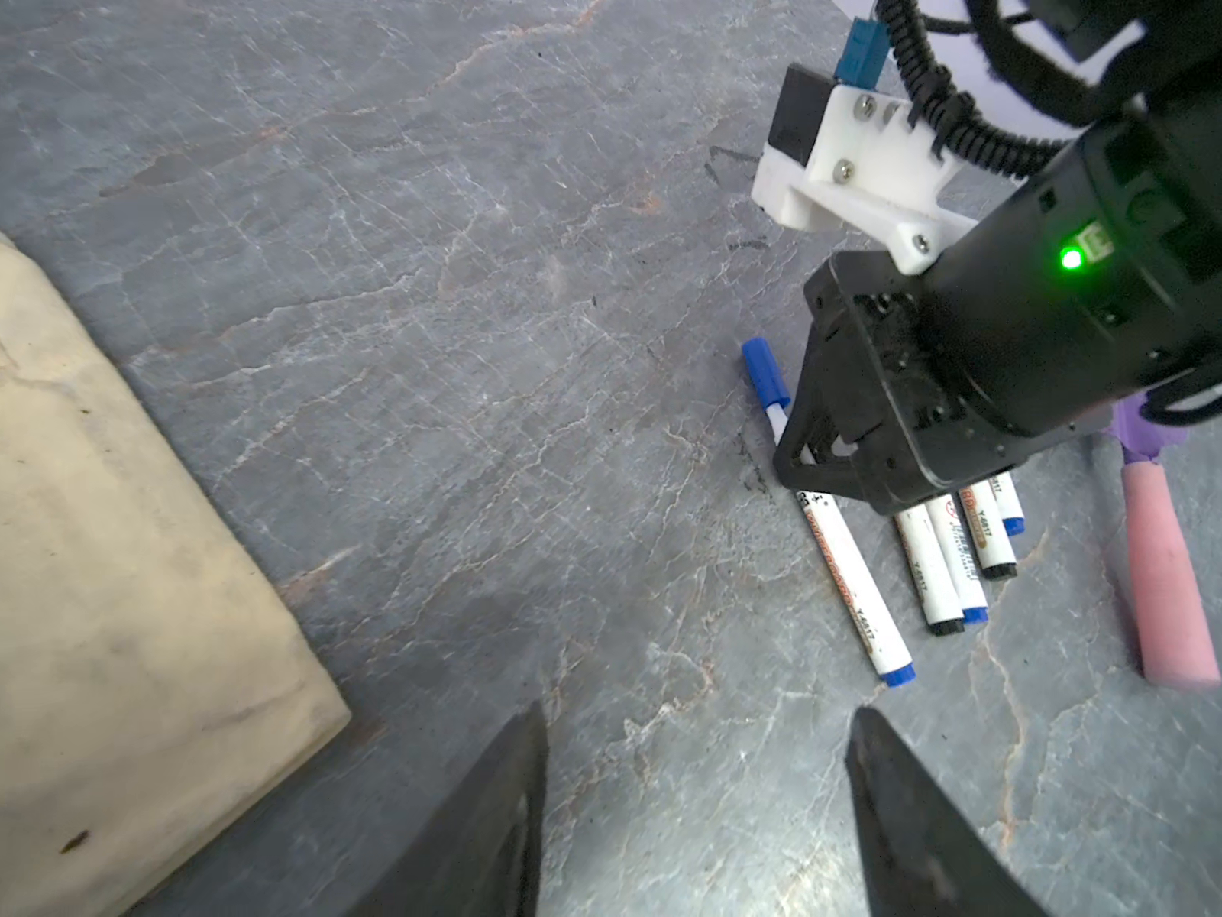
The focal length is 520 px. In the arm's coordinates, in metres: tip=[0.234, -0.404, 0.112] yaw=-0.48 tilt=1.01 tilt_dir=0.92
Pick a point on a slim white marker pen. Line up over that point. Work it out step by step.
Slim white marker pen: pixel (856, 587)
Where the gripper would land: (608, 760)
Error right in the picture ≈ 0.099 m
Error up in the picture ≈ 0.059 m
Picture right, in the arm's axes = (cos(yaw), sin(yaw)) = (cos(-0.48), sin(-0.48)) = (0.887, -0.462)
Picture up, in the arm's axes = (-sin(yaw), cos(yaw)) = (0.462, 0.887)
Move = error right · picture right + error up · picture up = 0.099 · (0.887, -0.462) + 0.059 · (0.462, 0.887) = (0.115, 0.007) m
New position = tip + move = (0.234, -0.404) + (0.115, 0.007) = (0.349, -0.397) m
Length of the move = √(0.115² + 0.007²) = 0.115 m
Lined up to begin with (within 0.02 m)? 0.115 ≥ 0.02, so no
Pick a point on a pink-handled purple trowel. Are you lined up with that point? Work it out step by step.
Pink-handled purple trowel: pixel (1165, 571)
Where the gripper would land: (608, 760)
Error right in the picture ≈ 0.254 m
Error up in the picture ≈ 0.070 m
Picture right, in the arm's axes = (cos(yaw), sin(yaw)) = (cos(-0.48), sin(-0.48)) = (0.887, -0.462)
Picture up, in the arm's axes = (-sin(yaw), cos(yaw)) = (0.462, 0.887)
Move = error right · picture right + error up · picture up = 0.254 · (0.887, -0.462) + 0.070 · (0.462, 0.887) = (0.258, -0.055) m
New position = tip + move = (0.234, -0.404) + (0.258, -0.055) = (0.492, -0.459) m
Length of the move = √(0.258² + (-0.055)²) = 0.264 m
Lined up (within 0.02 m)? 0.264 ≥ 0.02, so no
